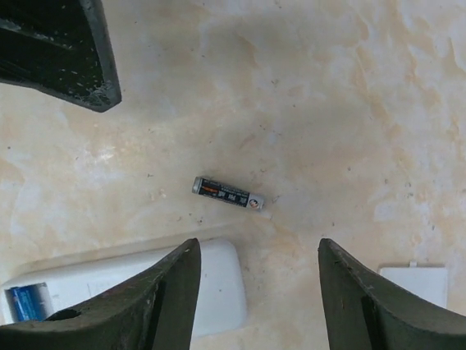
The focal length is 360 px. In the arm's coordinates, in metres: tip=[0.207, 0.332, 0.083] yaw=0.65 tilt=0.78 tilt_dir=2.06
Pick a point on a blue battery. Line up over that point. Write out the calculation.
Blue battery: at (26, 302)
Spot straight below the gripper: (244, 221)
Offset right in the picture ≈ -0.122 m
Offset up in the picture ≈ -0.042 m
Picture right, in the arm's axes = (cos(yaw), sin(yaw)) = (cos(0.65), sin(0.65)) = (0.796, 0.605)
Picture up, in the arm's axes = (-sin(yaw), cos(yaw)) = (-0.605, 0.796)
Move = offset right × picture right + offset up × picture up = -0.122 × (0.796, 0.605) + (-0.042) × (-0.605, 0.796) = (-0.072, -0.107) m
Target = tip + move = (0.207, 0.332) + (-0.072, -0.107) = (0.135, 0.225) m
Length of the move = √((-0.072)² + (-0.107)²) = 0.129 m
Lined up to begin with (within 0.02 m)? 0.129 ≥ 0.02, so no
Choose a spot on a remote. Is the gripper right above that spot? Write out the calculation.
Remote: at (102, 276)
Spot straight below the gripper: (244, 221)
Offset right in the picture ≈ -0.079 m
Offset up in the picture ≈ -0.026 m
Picture right, in the arm's axes = (cos(yaw), sin(yaw)) = (cos(0.65), sin(0.65)) = (0.796, 0.605)
Picture up, in the arm's axes = (-sin(yaw), cos(yaw)) = (-0.605, 0.796)
Move = offset right × picture right + offset up × picture up = -0.079 × (0.796, 0.605) + (-0.026) × (-0.605, 0.796) = (-0.047, -0.068) m
Target = tip + move = (0.207, 0.332) + (-0.047, -0.068) = (0.160, 0.264) m
Length of the move = √((-0.047)² + (-0.068)²) = 0.083 m
Lined up (within 0.02 m)? 0.083 ≥ 0.02, so no
